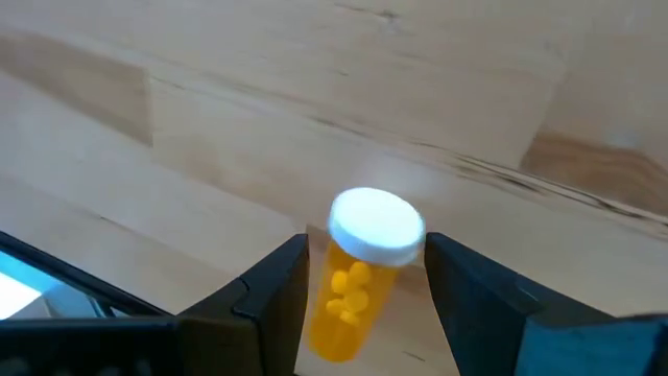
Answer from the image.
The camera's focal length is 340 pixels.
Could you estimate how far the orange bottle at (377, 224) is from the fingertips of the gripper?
0.017 meters, roughly.

